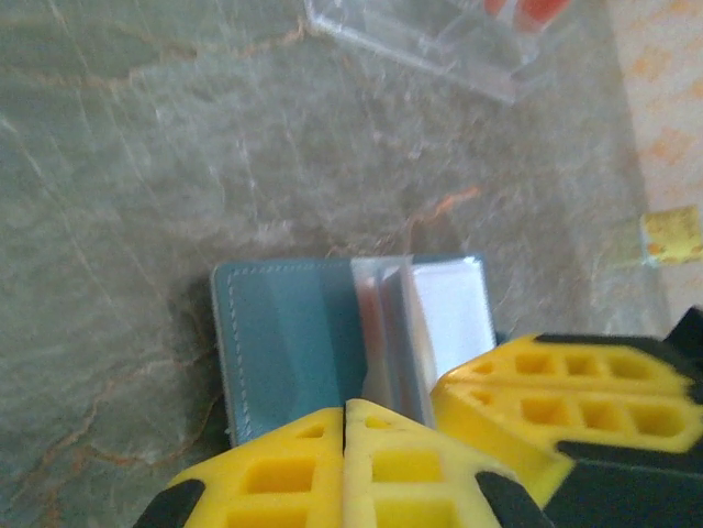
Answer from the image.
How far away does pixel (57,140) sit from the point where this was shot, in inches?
Looking through the camera, pixel (57,140) is about 4.0 in away.
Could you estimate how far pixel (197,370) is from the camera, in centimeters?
Pixel (197,370) lies at roughly 11.8 cm from the camera.
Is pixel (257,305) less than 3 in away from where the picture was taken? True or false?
False
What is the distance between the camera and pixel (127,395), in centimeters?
The depth of pixel (127,395) is 10.5 cm.
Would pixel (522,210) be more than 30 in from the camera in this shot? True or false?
False
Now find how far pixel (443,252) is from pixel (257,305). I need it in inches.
The distance of pixel (257,305) from pixel (443,252) is about 4.7 in.
